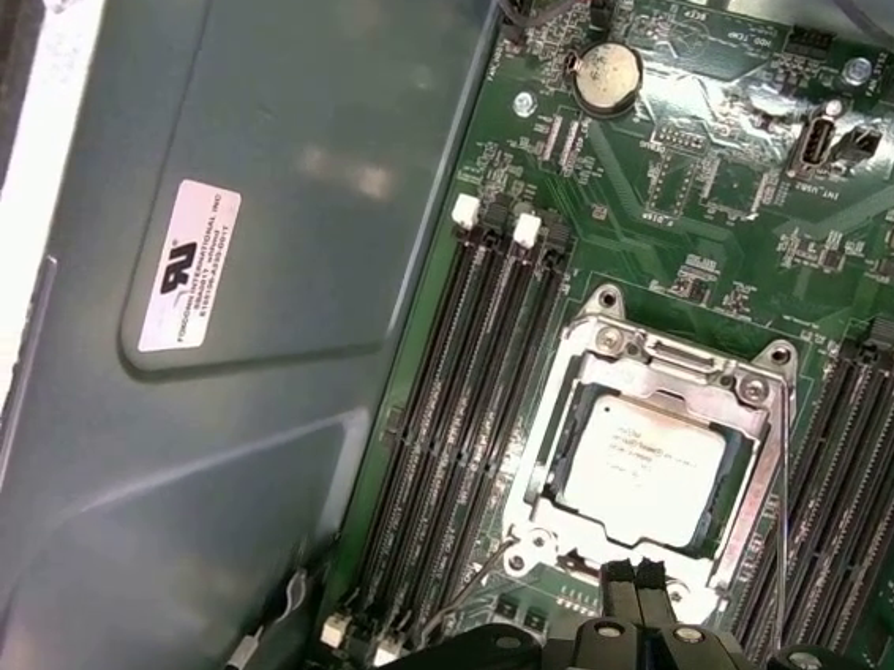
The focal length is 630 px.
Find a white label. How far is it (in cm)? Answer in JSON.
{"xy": [201, 226], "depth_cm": 10.7}
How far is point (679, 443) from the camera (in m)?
0.191
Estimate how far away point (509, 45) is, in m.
0.205
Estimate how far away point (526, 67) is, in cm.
20.4
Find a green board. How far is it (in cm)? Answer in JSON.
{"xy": [732, 250], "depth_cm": 19.3}
